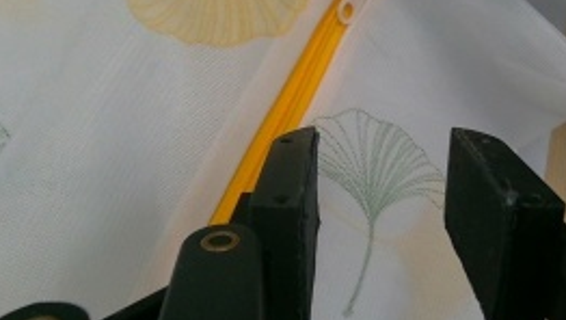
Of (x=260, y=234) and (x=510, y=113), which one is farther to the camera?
(x=510, y=113)

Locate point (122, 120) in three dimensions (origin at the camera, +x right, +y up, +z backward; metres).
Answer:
(-0.052, 0.013, -0.160)

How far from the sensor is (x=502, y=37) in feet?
0.635

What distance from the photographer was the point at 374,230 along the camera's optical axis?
0.162 meters

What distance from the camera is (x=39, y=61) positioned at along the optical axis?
0.163 metres

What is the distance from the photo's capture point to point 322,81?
0.596 feet

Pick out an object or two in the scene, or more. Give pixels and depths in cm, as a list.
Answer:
- zipper (299,83): 17.8 cm

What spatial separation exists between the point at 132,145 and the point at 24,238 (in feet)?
0.130

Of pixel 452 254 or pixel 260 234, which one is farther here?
pixel 452 254

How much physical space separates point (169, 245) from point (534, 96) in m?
0.163

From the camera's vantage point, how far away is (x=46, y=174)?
14.8cm

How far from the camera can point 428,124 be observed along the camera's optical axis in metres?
0.185

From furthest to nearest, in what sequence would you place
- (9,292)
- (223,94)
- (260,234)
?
(223,94), (9,292), (260,234)

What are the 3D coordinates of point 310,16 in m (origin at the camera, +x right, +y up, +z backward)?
(0.011, 0.058, -0.190)

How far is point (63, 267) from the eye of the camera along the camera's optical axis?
0.456 feet

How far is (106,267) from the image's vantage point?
14.1 centimetres

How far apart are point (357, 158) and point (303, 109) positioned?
27mm

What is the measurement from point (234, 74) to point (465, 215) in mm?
108
